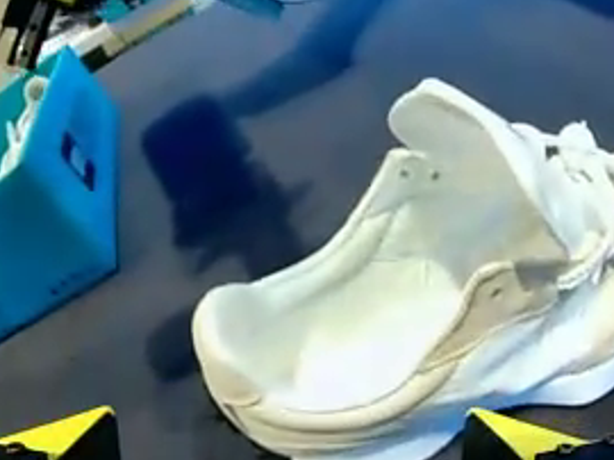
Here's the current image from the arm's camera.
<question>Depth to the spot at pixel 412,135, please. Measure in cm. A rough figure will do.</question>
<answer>Depth: 18 centimeters.</answer>
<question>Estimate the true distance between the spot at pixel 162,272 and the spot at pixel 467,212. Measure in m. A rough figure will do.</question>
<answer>Best guess: 0.27 meters.</answer>
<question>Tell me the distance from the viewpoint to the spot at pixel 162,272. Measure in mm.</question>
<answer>I'd say 395 millimeters.</answer>
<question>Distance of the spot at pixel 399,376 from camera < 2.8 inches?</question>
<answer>No.</answer>
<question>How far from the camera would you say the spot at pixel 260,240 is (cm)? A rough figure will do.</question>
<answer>That's 38 centimeters.</answer>
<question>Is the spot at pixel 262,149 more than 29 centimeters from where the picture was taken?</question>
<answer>Yes.</answer>
